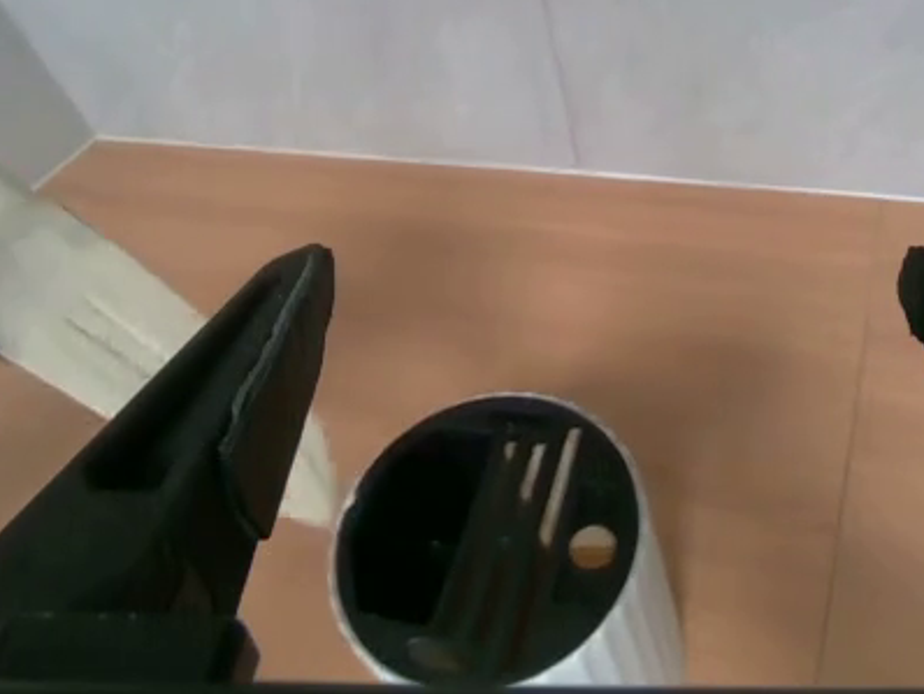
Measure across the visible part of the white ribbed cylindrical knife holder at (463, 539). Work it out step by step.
Physical size ≈ 14.0 cm
Edges: (337, 539), (655, 539)
Size in the image = 655 - 337 = 318 px
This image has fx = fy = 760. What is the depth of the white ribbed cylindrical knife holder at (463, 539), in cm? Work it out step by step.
Depth = focal length · physical size / size in the image = 760 · 14.0 / 318 = 33.5 cm
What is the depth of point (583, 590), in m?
0.310
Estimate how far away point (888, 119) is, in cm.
67.3
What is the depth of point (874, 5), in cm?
60.1
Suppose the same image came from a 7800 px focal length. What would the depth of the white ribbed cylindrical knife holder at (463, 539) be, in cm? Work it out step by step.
Depth = focal length · physical size / size in the image = 7800 · 14.0 / 318 = 343.4 cm
